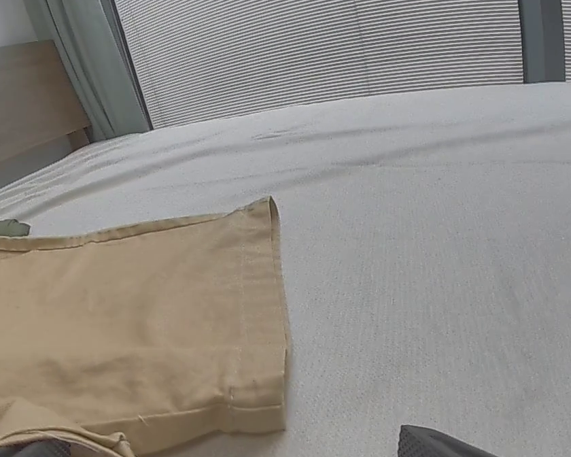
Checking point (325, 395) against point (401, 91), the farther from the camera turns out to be point (401, 91).
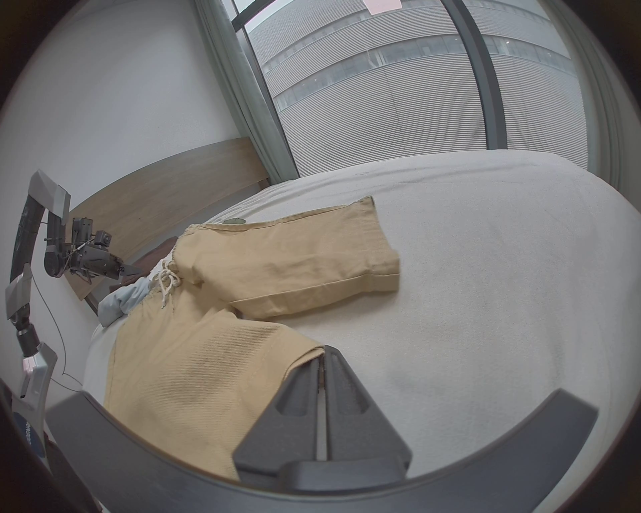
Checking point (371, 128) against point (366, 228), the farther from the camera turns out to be point (371, 128).
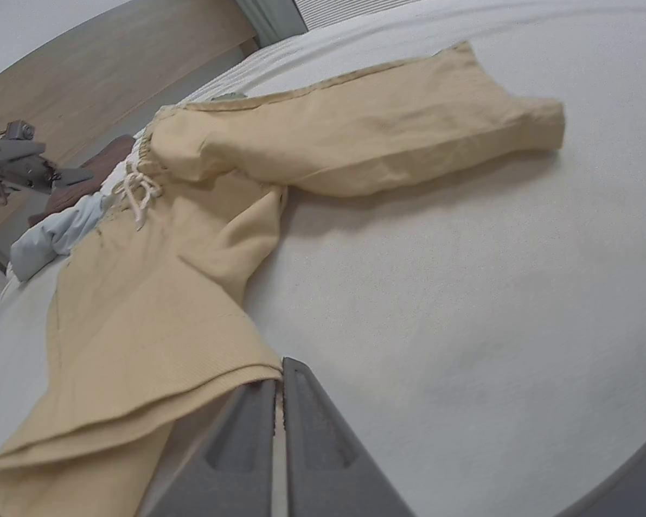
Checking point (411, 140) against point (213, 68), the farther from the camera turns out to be point (213, 68).
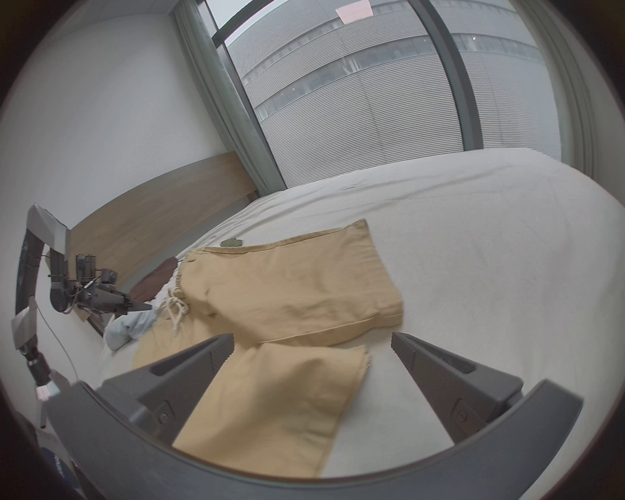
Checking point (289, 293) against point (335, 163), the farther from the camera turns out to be point (335, 163).
